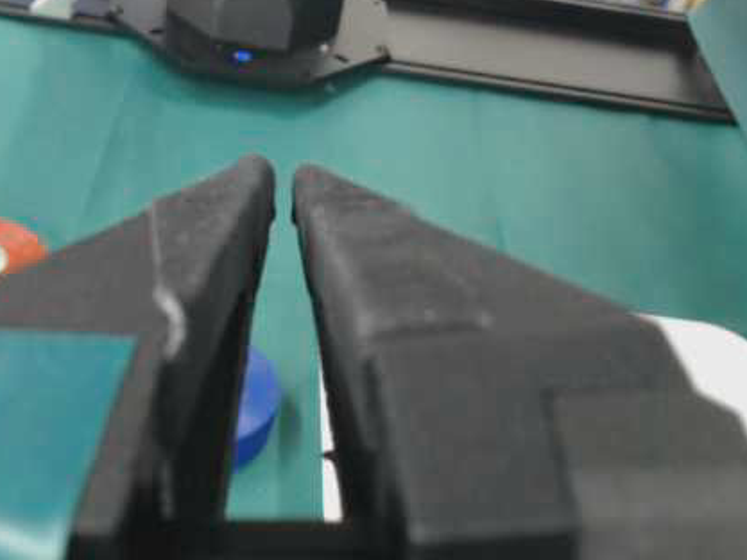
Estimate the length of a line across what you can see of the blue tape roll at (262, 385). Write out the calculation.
Real span ≈ 4.8 cm
Edges: (251, 461), (267, 360)
Span in pixels = √((267 - 251)² + (461 - 360)²) = 102 px
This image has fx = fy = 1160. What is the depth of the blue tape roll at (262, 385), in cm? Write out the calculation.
Depth = focal length · real span / span in pixels = 1160 · 4.8 / 102 = 54.6 cm
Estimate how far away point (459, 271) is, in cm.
10.4
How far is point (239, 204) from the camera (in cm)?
12.9
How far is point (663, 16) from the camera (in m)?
1.002
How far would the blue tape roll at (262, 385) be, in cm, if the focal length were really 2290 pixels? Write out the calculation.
Depth = focal length · real span / span in pixels = 2290 · 4.8 / 102 = 107.8 cm
